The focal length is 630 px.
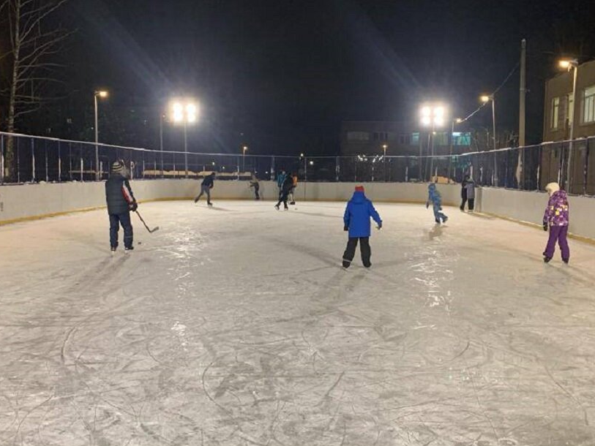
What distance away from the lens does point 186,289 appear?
8327 millimetres

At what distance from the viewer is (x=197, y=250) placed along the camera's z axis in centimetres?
1251

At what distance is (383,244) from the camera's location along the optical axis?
45.4 feet

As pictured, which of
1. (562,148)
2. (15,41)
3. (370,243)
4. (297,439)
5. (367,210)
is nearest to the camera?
(297,439)

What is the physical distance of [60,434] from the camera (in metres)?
3.66

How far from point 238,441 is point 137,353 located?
204 centimetres

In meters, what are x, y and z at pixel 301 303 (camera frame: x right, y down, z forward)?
(0.05, 0.96, 7.45)

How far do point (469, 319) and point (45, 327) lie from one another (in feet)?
14.3

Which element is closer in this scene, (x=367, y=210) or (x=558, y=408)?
(x=558, y=408)

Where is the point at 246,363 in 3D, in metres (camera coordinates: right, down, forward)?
(-0.41, 1.13, 5.01)

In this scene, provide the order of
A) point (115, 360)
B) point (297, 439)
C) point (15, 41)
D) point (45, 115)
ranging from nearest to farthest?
point (297, 439) → point (115, 360) → point (15, 41) → point (45, 115)

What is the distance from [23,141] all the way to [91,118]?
3451 centimetres

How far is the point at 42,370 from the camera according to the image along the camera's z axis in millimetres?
4893

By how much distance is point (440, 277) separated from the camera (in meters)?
9.47

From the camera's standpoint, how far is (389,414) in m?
3.95

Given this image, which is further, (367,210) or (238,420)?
(367,210)

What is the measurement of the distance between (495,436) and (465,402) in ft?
1.79

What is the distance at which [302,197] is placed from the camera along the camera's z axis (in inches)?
1395

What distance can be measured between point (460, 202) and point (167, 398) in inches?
1060

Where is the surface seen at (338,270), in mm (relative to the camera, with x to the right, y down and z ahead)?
(662, 763, 10058)

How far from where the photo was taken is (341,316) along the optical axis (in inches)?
264

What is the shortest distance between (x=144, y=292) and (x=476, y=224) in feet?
47.2

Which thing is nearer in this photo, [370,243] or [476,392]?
[476,392]
